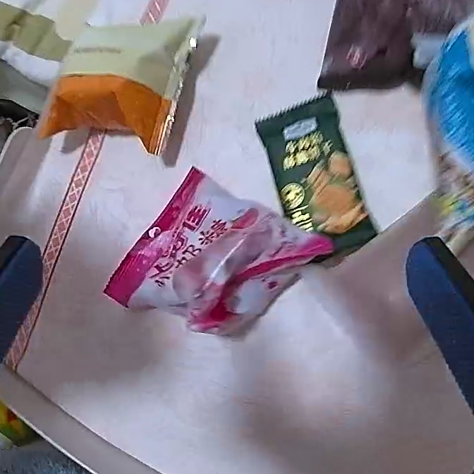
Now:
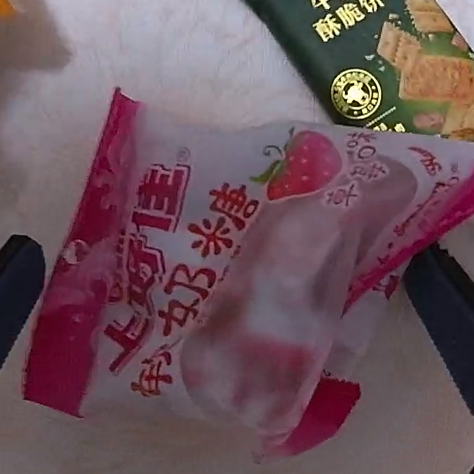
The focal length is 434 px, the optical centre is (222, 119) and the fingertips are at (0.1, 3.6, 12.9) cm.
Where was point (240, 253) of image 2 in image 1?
[212, 245]
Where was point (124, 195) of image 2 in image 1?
[183, 213]
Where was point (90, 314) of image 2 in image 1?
[151, 260]
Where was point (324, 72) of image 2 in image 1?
[281, 182]
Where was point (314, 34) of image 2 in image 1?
[282, 163]
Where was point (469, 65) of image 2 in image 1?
[349, 195]
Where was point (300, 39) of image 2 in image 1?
[276, 164]
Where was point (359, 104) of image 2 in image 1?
[291, 201]
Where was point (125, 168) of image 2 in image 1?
[187, 202]
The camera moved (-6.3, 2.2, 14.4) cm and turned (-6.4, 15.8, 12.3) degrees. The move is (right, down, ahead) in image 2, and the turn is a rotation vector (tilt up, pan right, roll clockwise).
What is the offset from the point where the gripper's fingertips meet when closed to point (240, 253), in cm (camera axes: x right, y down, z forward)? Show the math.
In image 1: (212, 245)
Lens distortion: small
With the camera's turn undone = (212, 245) rotated by (6.4, -15.8, -12.3) degrees = (114, 210)
Parallax in x = 114 − 240 = -126 px
Pixels from centre = 114 − 222 = -108 px
Depth = (focal length × move right − pixels from centre × move ahead) ÷ parallax = (434 × (-6.3) − (-108) × 14.4) ÷ (-126) = (-2734.2 − (-1555.2)) ÷ (-126) = -1179 ÷ (-126) = 9.4 cm
Right of the camera = (x − centre x) × depth ÷ focal length = (240 − 222) × 9.4 ÷ 434 = 0.4 cm
Down from the camera = (y − centre y) × depth ÷ focal length = (253 − 119) × 9.4 ÷ 434 = 2.9 cm
From the fingertips = (right, down, depth) − fingertips = (0.4, 2.9, 9.4) − (0.1, 3.6, 12.9) = (0.3, -0.7, -3.5) cm
Would closing now pinch that exact spot? maybe
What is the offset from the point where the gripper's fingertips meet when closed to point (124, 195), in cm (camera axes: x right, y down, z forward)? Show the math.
In image 1: (183, 213)
Lens distortion: small
With the camera's turn undone = (183, 213) rotated by (6.4, -15.8, -12.3) degrees = (76, 187)
Parallax in x = 76 − 124 = -48 px
Pixels from centre = 76 − 222 = -146 px
Depth = (focal length × move right − pixels from centre × move ahead) ÷ parallax = (434 × (-6.3) − (-146) × 14.4) ÷ (-48) = (-2734.2 − (-2102.4)) ÷ (-48) = -631.8 ÷ (-48) = 13.2 cm
Right of the camera = (x − centre x) × depth ÷ focal length = (124 − 222) × 13.2 ÷ 434 = -3.0 cm
Down from the camera = (y − centre y) × depth ÷ focal length = (195 − 119) × 13.2 ÷ 434 = 2.3 cm
From the fingertips = (right, down, depth) − fingertips = (-3.0, 2.3, 13.2) − (0.1, 3.6, 12.9) = (-3.1, -1.3, 0.3) cm
Would closing now pinch that exact spot? maybe
